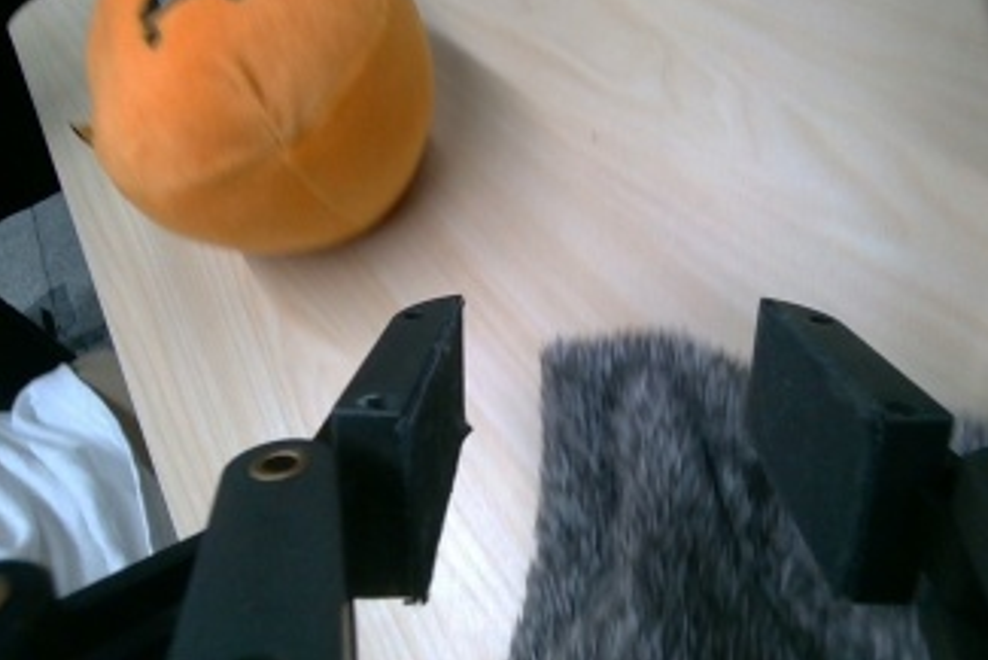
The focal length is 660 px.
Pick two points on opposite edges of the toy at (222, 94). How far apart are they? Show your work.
True size ≈ 10.8 cm
Edge pixels: (92, 94), (433, 94)
Size in the image = 433 - 92 = 341 px
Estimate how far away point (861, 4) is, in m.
0.25
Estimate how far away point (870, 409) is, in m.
0.07
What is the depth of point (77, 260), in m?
1.51
